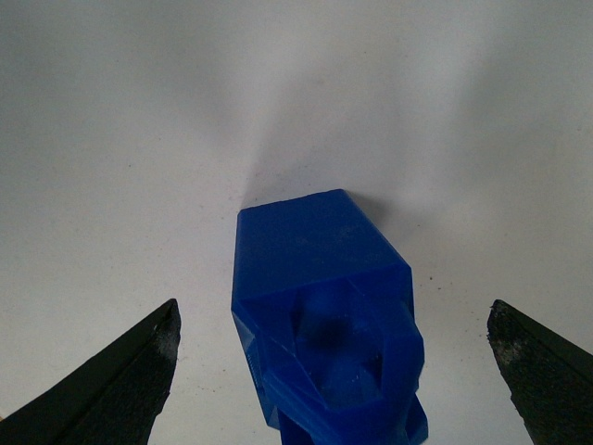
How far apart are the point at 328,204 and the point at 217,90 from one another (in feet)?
0.19

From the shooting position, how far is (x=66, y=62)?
0.411ft

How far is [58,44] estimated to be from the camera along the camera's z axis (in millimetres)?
123

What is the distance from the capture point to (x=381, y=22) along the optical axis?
0.14 metres

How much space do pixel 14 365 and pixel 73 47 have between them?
136mm

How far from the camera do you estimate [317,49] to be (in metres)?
0.14

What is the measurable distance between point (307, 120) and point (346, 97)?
0.02 m

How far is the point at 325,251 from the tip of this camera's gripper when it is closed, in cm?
1.6

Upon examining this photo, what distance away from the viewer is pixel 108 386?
0.223 ft

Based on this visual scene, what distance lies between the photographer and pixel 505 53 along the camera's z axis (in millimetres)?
148

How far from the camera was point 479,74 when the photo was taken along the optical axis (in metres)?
0.15

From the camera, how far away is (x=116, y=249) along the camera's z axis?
15.0 centimetres

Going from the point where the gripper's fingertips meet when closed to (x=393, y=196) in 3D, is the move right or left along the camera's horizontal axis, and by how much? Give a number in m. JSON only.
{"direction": "right", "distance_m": 0.034}

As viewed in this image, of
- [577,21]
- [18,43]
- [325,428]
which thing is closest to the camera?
[325,428]

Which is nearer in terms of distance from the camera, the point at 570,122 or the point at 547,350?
the point at 547,350

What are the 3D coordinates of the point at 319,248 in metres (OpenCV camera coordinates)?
(0.006, 0.006, 0.105)

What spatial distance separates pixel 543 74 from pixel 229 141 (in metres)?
0.13

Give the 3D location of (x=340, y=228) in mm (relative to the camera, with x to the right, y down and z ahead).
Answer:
(14, 1, 115)

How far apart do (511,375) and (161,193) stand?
130 millimetres

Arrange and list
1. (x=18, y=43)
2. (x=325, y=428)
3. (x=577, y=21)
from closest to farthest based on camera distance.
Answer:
(x=325, y=428), (x=18, y=43), (x=577, y=21)

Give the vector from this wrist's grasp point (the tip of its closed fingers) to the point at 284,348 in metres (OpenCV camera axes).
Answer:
(-0.010, 0.003, -0.022)

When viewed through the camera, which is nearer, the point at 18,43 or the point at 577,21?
the point at 18,43

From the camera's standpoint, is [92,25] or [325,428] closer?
[325,428]

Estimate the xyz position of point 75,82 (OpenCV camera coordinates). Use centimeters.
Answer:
(-7.7, -5.0, 12.8)

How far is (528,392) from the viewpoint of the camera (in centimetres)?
8.5

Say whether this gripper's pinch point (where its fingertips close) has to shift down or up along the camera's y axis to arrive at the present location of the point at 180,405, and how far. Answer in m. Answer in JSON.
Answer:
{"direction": "down", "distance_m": 0.067}

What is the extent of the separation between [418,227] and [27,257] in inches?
6.48
